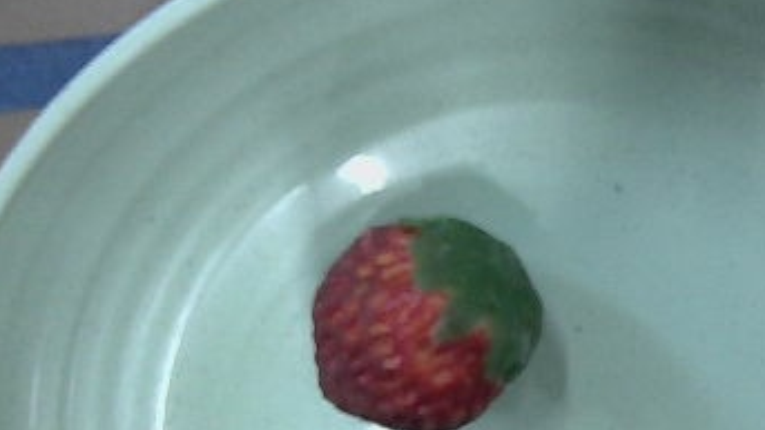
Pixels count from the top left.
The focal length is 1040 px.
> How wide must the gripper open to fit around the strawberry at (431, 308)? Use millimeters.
roughly 30 millimeters
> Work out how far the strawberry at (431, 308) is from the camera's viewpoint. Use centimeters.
roughly 14.1 centimeters
